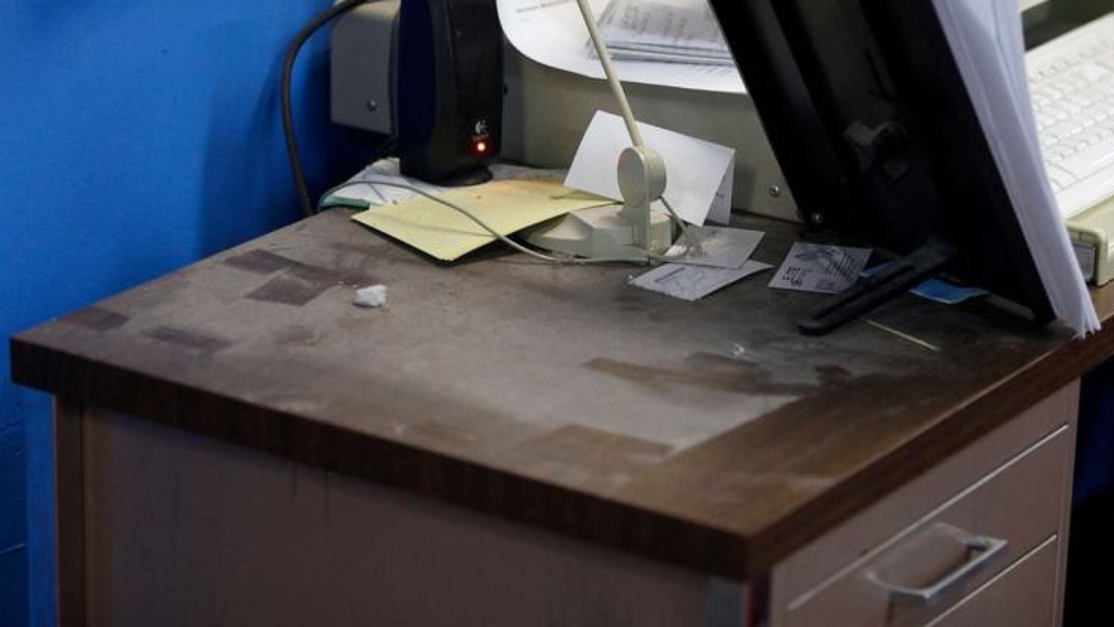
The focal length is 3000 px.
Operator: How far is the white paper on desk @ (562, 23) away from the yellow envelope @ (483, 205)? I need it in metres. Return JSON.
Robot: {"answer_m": 0.17}
